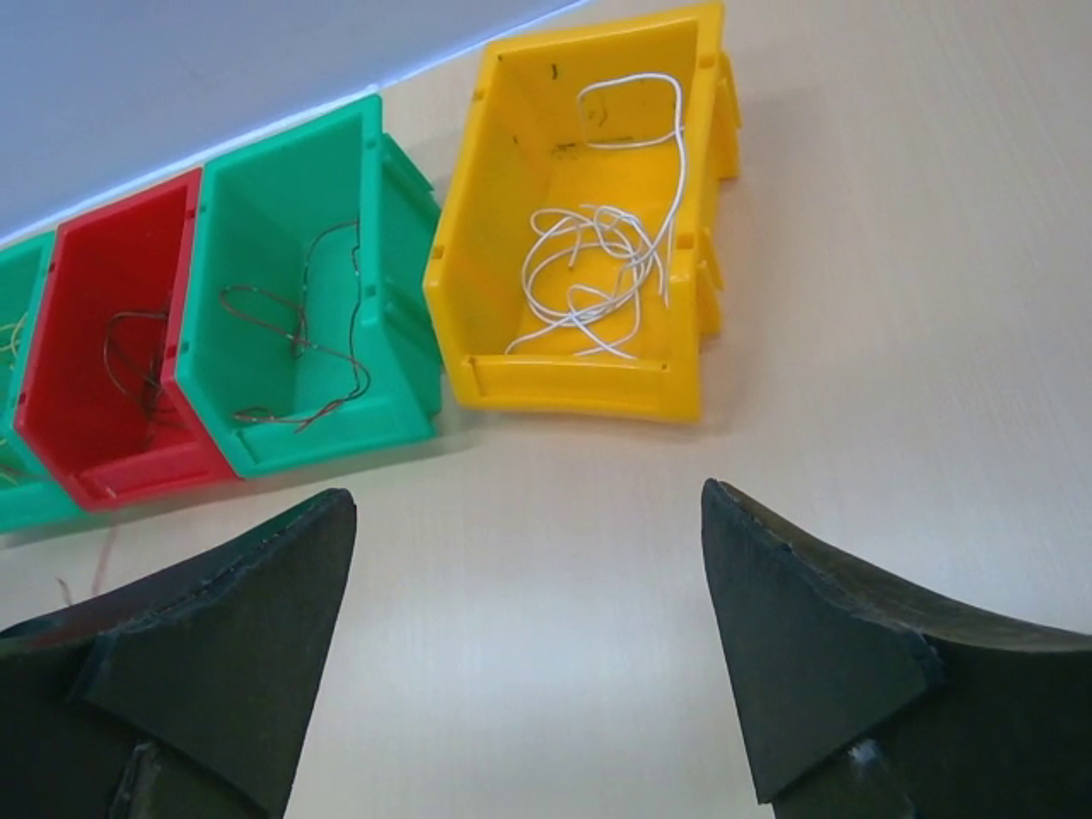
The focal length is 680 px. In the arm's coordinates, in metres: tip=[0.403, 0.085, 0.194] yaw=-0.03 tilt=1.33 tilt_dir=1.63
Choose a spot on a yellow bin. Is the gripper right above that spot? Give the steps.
Yellow bin: at (533, 144)
Going straight down, the gripper lands at: (682, 608)
Error right in the picture ~ -0.047 m
Error up in the picture ~ 0.242 m
Picture right, in the arm's axes = (cos(yaw), sin(yaw)) = (cos(-0.03), sin(-0.03)) = (1.000, -0.030)
Picture up, in the arm's axes = (-sin(yaw), cos(yaw)) = (0.030, 1.000)
Move = error right * picture right + error up * picture up = -0.047 * (1.000, -0.030) + 0.242 * (0.030, 1.000) = (-0.040, 0.243) m
New position = tip + move = (0.403, 0.085) + (-0.040, 0.243) = (0.363, 0.328) m
Distance to move = sqrt((-0.040)**2 + 0.243**2) = 0.246 m
Lined up (within 0.02 m)? 0.246 >= 0.02, so no
